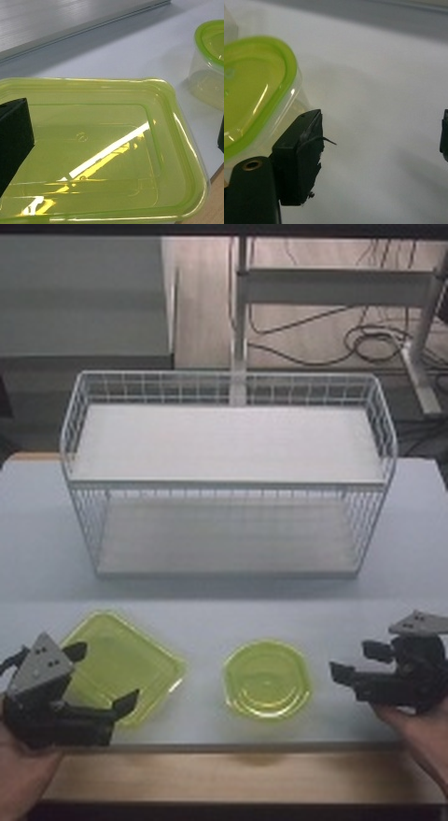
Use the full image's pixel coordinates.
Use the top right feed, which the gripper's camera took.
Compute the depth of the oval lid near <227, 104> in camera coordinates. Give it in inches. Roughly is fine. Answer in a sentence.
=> Relative to the camera, the oval lid near <227, 104> sits at a depth of 6 in.
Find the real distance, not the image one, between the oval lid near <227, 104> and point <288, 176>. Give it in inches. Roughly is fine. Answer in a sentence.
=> The oval lid near <227, 104> and point <288, 176> are 4 in apart.
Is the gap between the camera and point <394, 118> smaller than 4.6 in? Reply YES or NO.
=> NO.
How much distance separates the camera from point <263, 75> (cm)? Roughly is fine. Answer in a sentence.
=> The distance from the camera to point <263, 75> is 15 cm.
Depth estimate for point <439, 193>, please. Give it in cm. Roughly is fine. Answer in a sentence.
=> Seen from the camera, point <439, 193> lies at a depth of 12 cm.
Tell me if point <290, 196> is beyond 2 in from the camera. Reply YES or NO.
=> YES.
